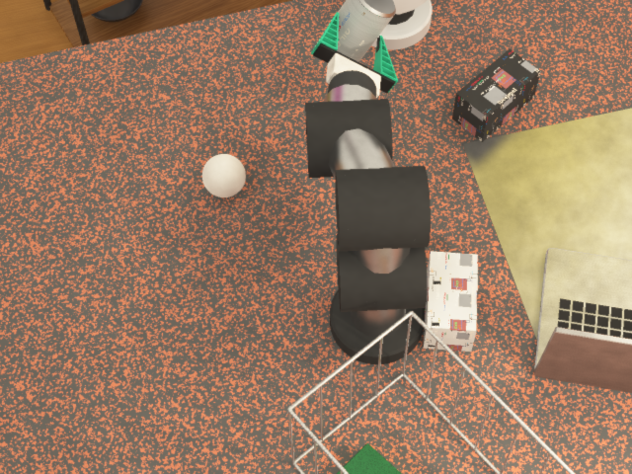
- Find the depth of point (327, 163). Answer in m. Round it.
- 1.5 m
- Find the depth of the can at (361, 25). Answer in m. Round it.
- 1.7 m
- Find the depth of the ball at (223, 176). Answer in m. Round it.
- 1.7 m
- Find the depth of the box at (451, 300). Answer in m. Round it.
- 1.6 m
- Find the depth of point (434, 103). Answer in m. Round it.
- 1.9 m
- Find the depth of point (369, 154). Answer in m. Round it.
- 1.5 m
